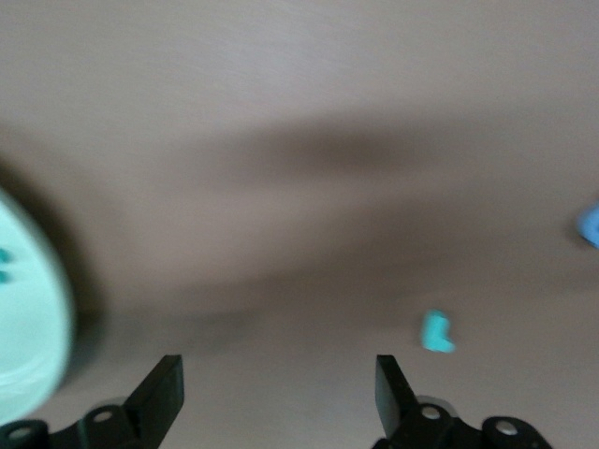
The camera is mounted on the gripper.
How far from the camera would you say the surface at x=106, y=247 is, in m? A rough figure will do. It's 0.22 metres away.
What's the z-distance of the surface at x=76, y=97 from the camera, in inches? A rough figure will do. 7 inches.
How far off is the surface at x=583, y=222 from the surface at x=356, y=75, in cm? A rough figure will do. Approximately 15 centimetres.
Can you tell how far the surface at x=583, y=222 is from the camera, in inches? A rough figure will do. Close to 8 inches.
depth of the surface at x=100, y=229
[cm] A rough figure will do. Roughly 21 centimetres.
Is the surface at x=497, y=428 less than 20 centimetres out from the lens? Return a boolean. True
